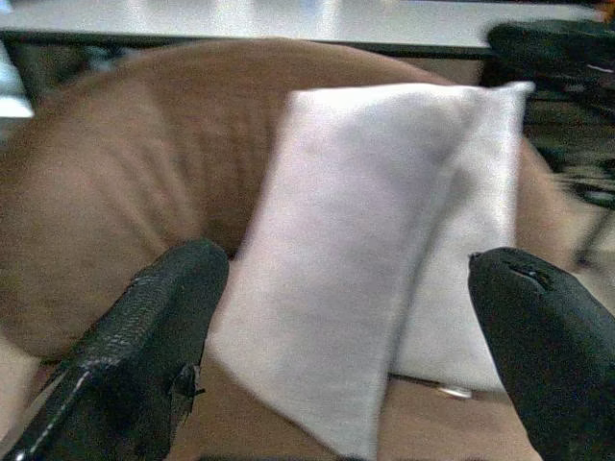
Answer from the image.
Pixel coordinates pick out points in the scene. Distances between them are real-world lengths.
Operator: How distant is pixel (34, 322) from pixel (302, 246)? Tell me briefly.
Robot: Roughly 357 mm in a straight line.
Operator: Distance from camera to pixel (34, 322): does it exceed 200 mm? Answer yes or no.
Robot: yes
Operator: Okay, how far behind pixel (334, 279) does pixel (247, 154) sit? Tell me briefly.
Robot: by 264 mm
